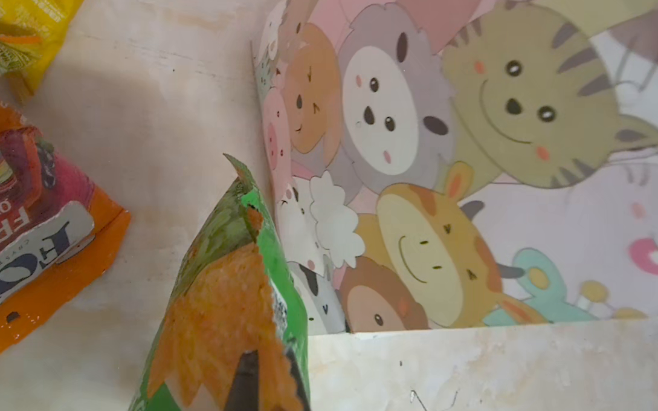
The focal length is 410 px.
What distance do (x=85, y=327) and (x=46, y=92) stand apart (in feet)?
0.416

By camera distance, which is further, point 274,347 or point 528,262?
point 528,262

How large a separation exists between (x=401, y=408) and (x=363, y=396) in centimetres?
3.4

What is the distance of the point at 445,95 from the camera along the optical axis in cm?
14.6

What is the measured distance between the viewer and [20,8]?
0.560 ft

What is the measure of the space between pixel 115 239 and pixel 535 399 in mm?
370

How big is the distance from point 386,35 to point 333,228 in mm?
92

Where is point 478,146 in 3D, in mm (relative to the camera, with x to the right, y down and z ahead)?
(47, -19, 142)

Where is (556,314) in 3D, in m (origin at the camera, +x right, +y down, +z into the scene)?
(0.069, 0.030, 0.148)

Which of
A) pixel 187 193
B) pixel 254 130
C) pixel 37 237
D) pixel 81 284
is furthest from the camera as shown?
pixel 254 130

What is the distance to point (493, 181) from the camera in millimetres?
142

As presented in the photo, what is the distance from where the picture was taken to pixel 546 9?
0.377 feet

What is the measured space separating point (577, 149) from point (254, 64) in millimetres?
236

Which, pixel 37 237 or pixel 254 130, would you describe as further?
pixel 254 130

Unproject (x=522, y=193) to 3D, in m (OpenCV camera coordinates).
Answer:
(0.058, -0.005, 0.136)

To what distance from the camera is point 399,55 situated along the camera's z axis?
0.518 feet

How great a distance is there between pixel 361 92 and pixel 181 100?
5.63 inches

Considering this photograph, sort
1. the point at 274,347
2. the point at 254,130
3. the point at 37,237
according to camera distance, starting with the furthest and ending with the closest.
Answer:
1. the point at 254,130
2. the point at 37,237
3. the point at 274,347

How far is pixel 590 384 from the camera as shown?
45.8 centimetres

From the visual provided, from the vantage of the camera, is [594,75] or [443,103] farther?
[443,103]

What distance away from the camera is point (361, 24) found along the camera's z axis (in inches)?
6.77

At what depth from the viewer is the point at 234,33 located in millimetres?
299

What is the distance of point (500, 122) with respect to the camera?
0.438 ft
